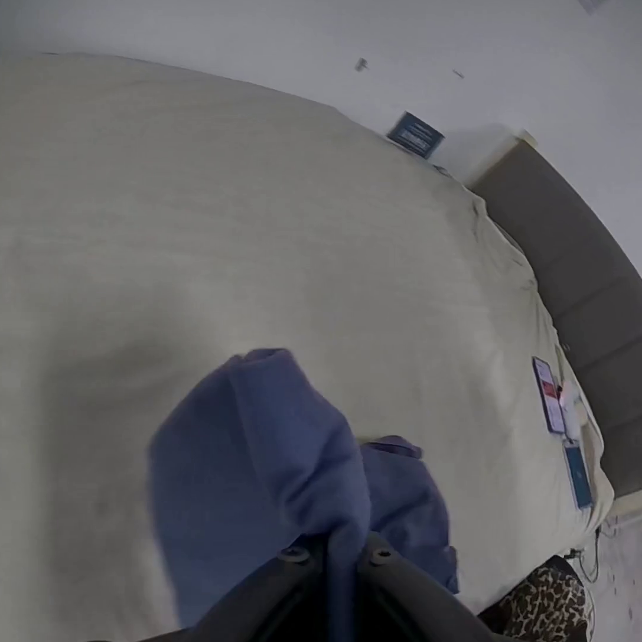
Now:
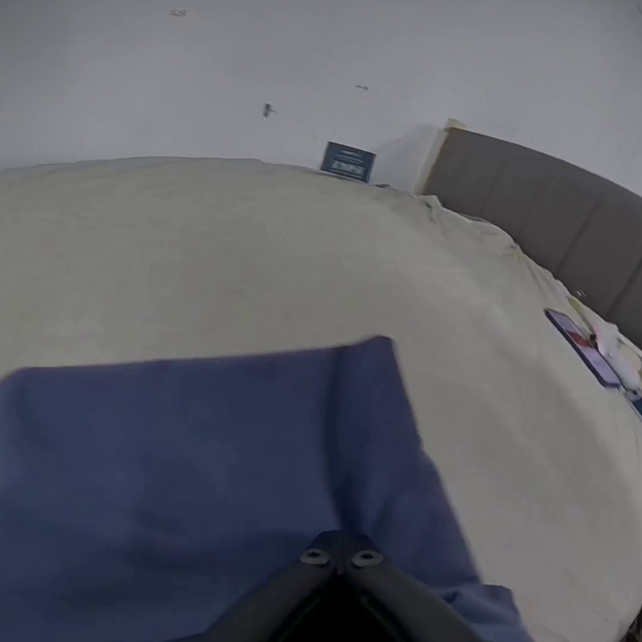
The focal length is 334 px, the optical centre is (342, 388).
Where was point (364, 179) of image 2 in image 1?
[425, 156]
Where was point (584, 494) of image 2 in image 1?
[505, 505]
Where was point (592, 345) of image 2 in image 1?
[556, 396]
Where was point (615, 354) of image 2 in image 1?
[570, 408]
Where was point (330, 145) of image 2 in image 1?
[406, 115]
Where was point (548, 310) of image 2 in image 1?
[535, 357]
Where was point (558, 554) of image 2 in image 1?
[480, 535]
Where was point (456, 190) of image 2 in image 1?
[503, 200]
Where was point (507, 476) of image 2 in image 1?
[468, 486]
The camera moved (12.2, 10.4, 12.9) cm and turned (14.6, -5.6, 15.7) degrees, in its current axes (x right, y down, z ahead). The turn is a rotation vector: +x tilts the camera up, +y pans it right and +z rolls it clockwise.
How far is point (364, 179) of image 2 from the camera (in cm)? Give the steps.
Same point in image 1: (425, 156)
Lens distortion: too large to triangulate
Estimated depth ≈ 102.1 cm
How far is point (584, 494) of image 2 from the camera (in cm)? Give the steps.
Same point in image 1: (505, 505)
Lens distortion: too large to triangulate
Estimated depth ≈ 21.8 cm
